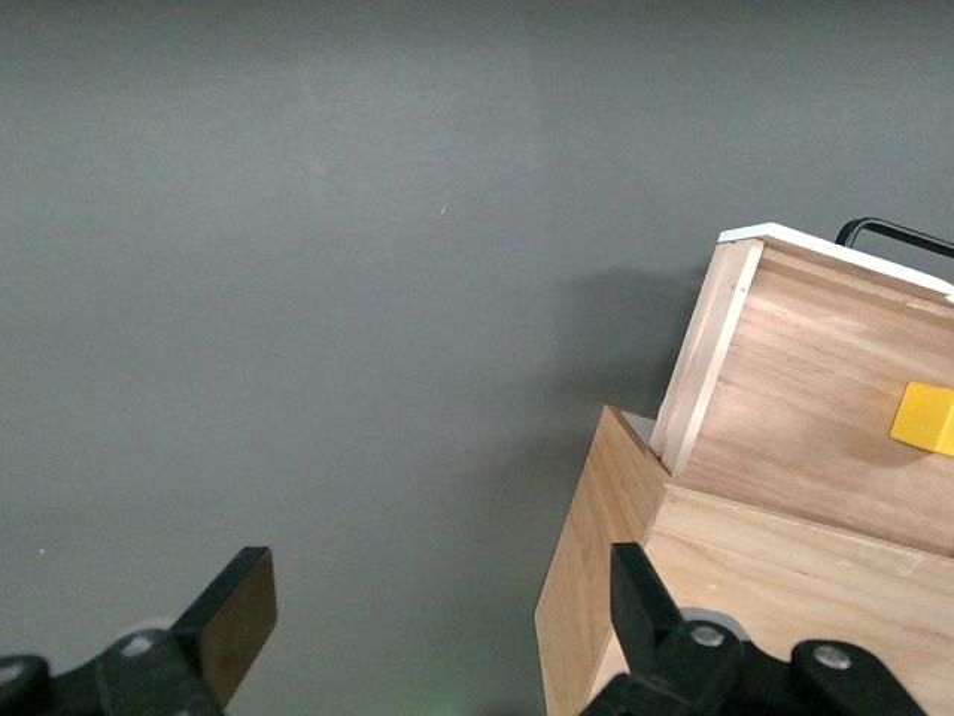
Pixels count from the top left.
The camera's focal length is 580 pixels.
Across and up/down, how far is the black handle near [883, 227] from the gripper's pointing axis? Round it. Shift 0.31 m to the right and 0.14 m up.
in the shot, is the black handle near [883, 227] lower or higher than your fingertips In the shot, the black handle near [883, 227] appears higher than the fingertips.
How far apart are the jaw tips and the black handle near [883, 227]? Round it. I'd put it at 0.44 m.
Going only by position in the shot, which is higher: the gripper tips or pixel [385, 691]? The gripper tips are higher in the shot.
